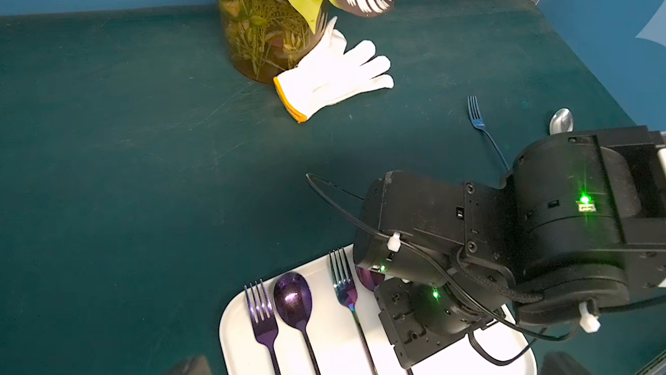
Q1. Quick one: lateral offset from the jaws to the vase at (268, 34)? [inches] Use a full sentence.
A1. Taken left-right from the claw, the vase at (268, 34) is located 5.5in left.

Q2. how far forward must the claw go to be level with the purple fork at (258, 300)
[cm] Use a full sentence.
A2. The forward distance from the fingertips along the gripper's pointing direction to the purple fork at (258, 300) is 19.6cm.

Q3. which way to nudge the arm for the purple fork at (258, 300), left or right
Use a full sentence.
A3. From the hand's current position, the purple fork at (258, 300) is to the left.

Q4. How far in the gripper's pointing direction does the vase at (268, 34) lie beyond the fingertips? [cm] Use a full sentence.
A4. Moving straight along its axis, the tool tip reaches the level of the vase at (268, 34) after 40.4cm.

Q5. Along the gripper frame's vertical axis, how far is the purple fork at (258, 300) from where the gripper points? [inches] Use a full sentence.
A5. The TCP, moving up or down in the tool frame to center on the purple fork at (258, 300), needs to go 7.5in down.

